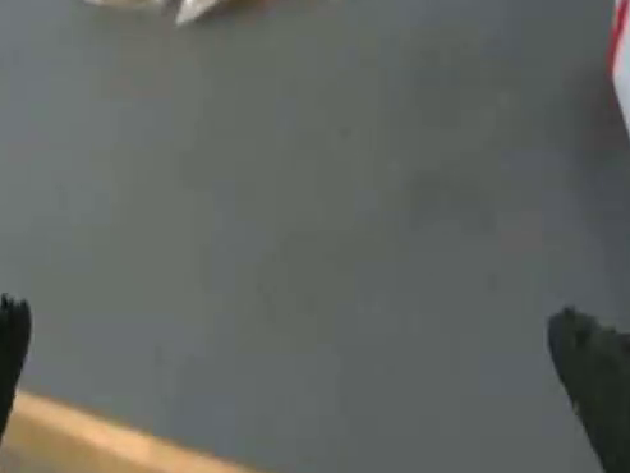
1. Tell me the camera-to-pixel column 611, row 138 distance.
32.5 centimetres.
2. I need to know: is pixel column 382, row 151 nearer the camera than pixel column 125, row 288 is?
Nope.
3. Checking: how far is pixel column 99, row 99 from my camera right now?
36.5 centimetres.
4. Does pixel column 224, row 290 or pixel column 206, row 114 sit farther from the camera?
Pixel column 206, row 114.
